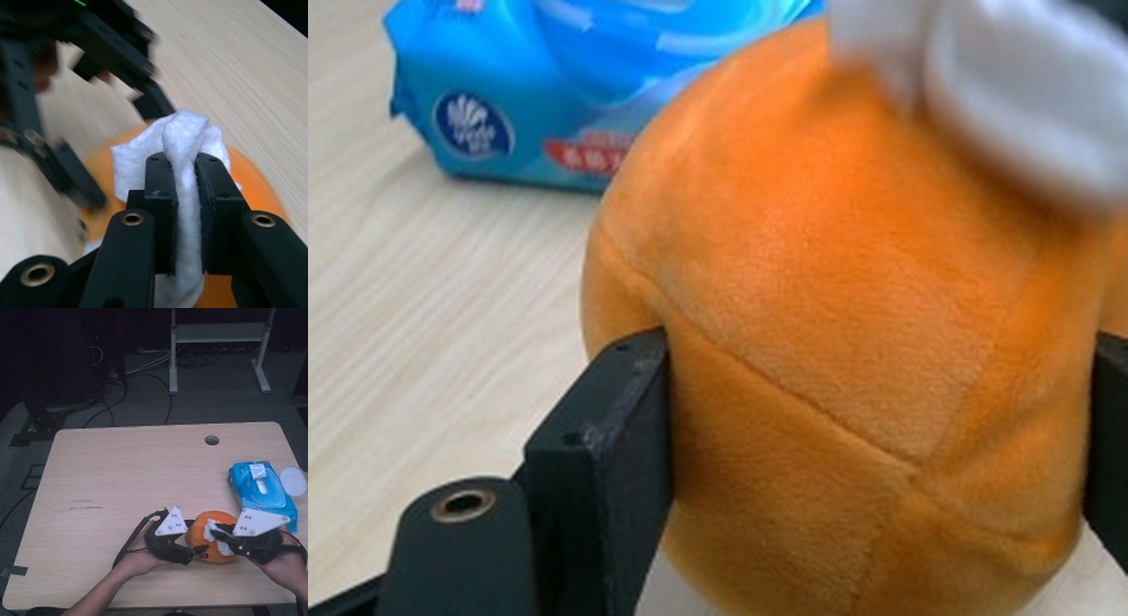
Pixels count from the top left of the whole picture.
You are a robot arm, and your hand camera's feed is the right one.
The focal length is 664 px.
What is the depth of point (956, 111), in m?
0.066
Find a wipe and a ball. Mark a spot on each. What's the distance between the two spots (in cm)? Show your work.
Wipe: pixel (1050, 86), depth: about 6.5 cm
Ball: pixel (852, 315), depth: about 7.6 cm
Gap in the image plane: about 2.9 cm
Depth gap = 7.6 - 6.5 = 1.1 cm
Total distance = sqrt(gap in the image plane^2 + depth gap^2) = sqrt(2.9^2 + 1.1^2) = 3.1 cm
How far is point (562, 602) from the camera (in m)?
0.071
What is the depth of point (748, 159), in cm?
8.1
